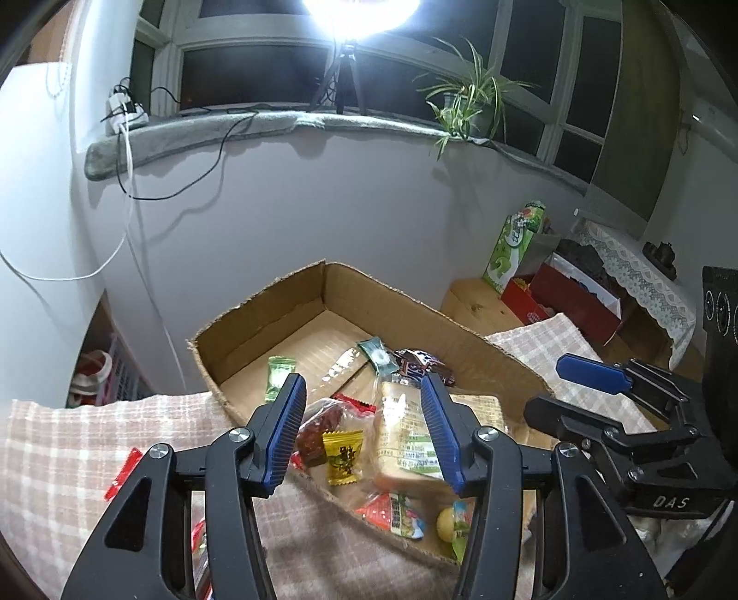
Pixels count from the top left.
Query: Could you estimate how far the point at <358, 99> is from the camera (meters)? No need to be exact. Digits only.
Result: 0.47
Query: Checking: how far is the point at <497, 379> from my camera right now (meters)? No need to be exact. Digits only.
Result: 0.23
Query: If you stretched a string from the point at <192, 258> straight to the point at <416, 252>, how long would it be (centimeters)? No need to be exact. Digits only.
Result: 55
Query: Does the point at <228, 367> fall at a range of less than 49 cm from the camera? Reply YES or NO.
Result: YES
